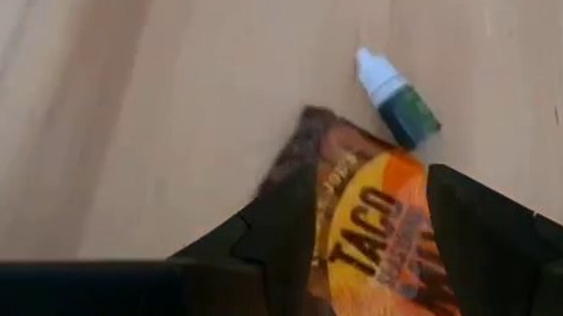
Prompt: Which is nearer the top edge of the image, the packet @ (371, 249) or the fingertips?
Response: the fingertips

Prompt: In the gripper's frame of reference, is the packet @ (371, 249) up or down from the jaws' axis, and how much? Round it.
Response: 2in down

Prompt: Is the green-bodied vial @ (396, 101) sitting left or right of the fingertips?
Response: right

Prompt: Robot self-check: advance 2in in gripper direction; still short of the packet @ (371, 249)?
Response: no

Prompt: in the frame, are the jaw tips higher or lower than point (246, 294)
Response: higher

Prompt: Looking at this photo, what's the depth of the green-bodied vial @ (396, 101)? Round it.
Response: 7in

